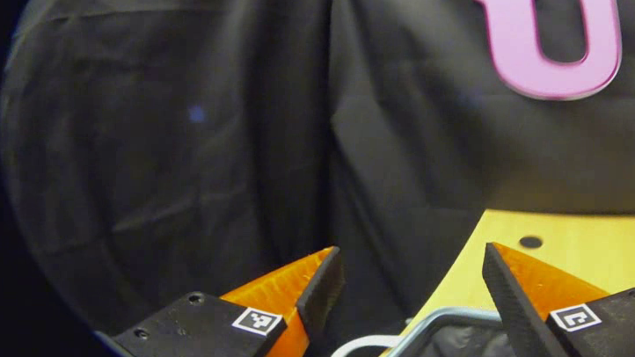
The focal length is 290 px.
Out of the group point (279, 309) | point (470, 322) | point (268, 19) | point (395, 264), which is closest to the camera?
point (279, 309)

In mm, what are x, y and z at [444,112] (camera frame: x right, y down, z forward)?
(286, -171, 575)

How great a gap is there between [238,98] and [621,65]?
2.440ft

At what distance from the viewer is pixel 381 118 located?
26.42 inches

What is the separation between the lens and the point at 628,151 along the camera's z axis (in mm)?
296

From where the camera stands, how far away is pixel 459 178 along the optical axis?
0.623 metres

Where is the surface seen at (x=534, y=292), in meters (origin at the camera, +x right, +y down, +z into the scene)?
(0.074, 0.054, 0.075)

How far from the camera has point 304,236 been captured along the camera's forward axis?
66.0 centimetres

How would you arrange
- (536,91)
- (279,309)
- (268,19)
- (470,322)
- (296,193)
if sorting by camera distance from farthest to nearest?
(296,193), (268,19), (536,91), (470,322), (279,309)

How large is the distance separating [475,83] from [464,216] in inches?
15.38

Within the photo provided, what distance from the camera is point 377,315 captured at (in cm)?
82.2

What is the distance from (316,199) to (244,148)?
23.4 cm

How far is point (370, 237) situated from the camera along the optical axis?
2.655ft

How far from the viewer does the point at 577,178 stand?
40.9cm

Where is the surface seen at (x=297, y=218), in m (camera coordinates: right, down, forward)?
(-0.049, 0.103, 0.643)

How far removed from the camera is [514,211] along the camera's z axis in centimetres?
55.8

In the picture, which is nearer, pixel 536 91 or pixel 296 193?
pixel 536 91

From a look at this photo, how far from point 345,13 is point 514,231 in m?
0.729

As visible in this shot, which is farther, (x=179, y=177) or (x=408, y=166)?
(x=408, y=166)

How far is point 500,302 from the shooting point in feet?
0.298

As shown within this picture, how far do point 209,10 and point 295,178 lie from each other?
43.9 centimetres

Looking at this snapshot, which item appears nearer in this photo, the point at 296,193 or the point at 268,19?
the point at 268,19

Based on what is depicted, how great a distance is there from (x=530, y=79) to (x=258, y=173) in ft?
1.926
